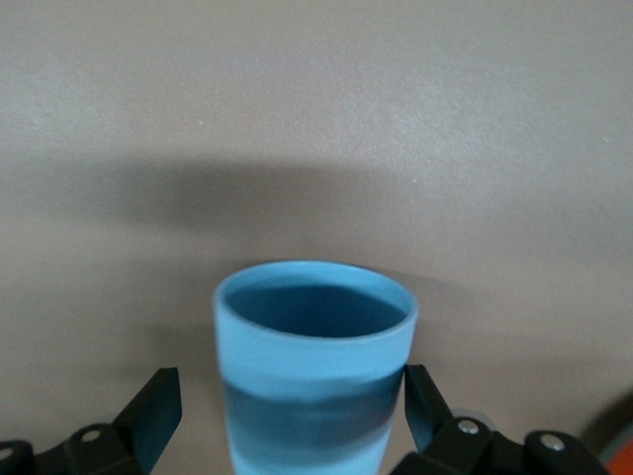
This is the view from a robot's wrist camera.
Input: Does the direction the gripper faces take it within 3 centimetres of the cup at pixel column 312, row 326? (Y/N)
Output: Y.
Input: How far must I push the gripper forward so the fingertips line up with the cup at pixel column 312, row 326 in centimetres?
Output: Estimated 1.9 centimetres.
